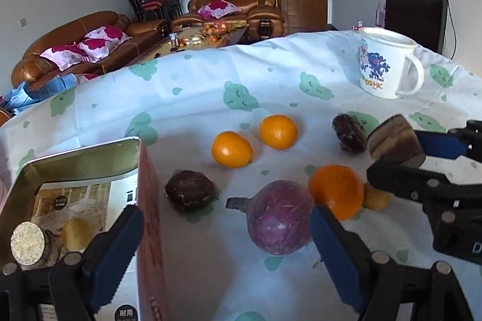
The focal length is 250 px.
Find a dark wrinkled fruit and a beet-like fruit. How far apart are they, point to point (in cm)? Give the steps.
Dark wrinkled fruit: pixel (348, 127), depth ~ 22.3 cm
Beet-like fruit: pixel (278, 212), depth ~ 13.8 cm
Offset across the image ~ 10.6 cm
Depth offset = 22.3 - 13.8 = 8.5 cm
Distance = sqrt(offset across the image**2 + depth offset**2) = sqrt(10.6**2 + 8.5**2) = 13.6 cm
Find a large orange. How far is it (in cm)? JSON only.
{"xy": [336, 187], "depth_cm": 16.6}
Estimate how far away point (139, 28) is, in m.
3.009
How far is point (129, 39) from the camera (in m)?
2.688
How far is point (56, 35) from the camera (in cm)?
204.4
